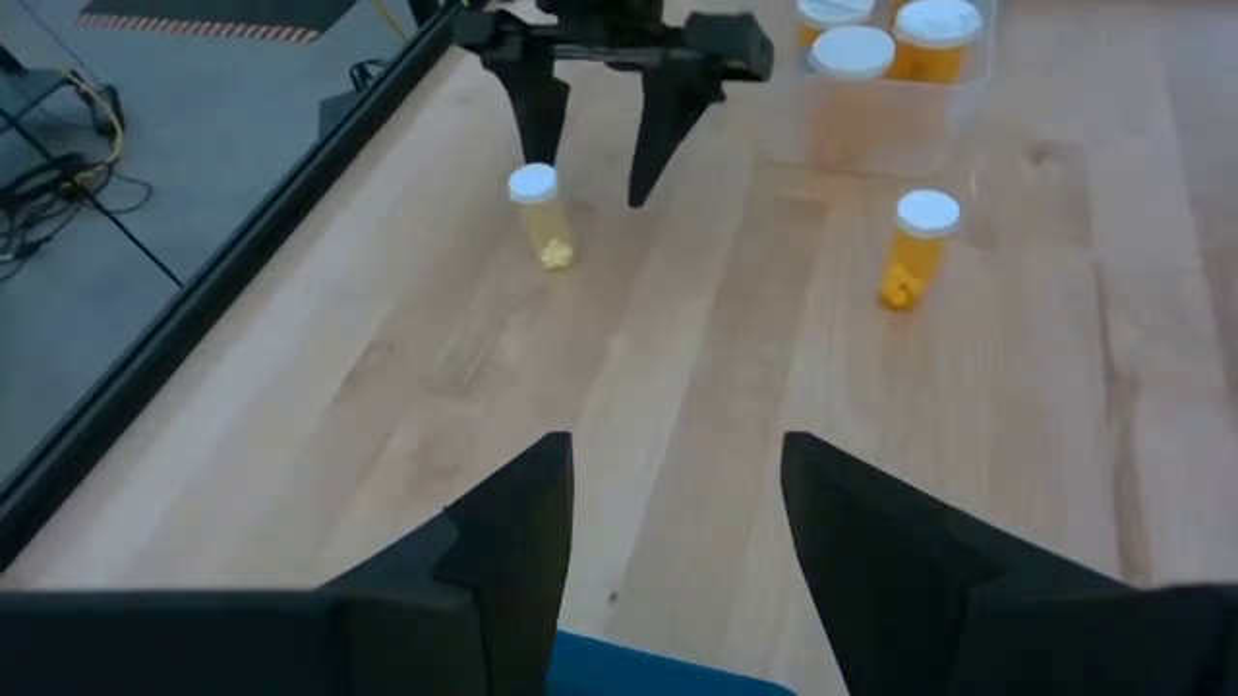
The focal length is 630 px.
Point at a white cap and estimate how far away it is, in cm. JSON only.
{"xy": [854, 49], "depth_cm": 34.8}
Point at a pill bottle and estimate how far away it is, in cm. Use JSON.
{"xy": [534, 180], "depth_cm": 33.1}
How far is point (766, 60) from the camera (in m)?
0.311
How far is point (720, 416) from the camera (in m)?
0.304
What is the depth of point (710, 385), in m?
0.315
